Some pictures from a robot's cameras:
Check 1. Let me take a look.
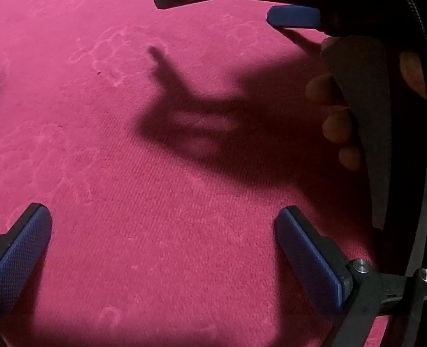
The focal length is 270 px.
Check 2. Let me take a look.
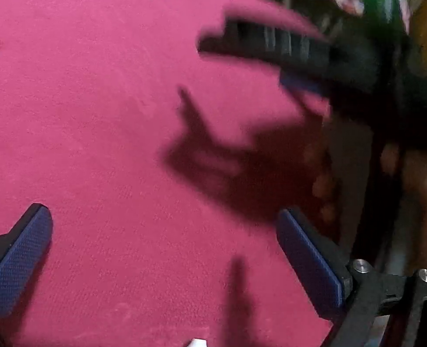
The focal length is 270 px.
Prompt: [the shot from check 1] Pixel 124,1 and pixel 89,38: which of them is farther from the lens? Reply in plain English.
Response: Farther: pixel 124,1

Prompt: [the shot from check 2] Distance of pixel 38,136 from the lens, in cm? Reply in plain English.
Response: It's about 13.9 centimetres away.

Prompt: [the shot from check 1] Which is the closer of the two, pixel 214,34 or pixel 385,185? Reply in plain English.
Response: Looks like pixel 385,185.

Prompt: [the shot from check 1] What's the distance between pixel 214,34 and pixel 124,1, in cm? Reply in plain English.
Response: It comes to 9.2 centimetres.

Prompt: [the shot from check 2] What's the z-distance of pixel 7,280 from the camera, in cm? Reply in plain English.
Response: The depth is 6.4 centimetres.

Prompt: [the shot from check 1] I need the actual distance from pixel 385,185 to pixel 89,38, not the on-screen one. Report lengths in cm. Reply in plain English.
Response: It's about 20.7 centimetres.

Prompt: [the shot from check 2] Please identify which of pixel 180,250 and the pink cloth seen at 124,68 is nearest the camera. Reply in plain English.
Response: Looks like pixel 180,250.

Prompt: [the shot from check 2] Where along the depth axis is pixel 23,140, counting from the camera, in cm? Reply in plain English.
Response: The depth is 13.4 centimetres.

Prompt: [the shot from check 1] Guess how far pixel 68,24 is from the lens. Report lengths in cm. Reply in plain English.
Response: About 17.1 centimetres from the camera.

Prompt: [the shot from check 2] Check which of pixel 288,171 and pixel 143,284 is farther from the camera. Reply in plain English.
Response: Pixel 288,171, I'd say.

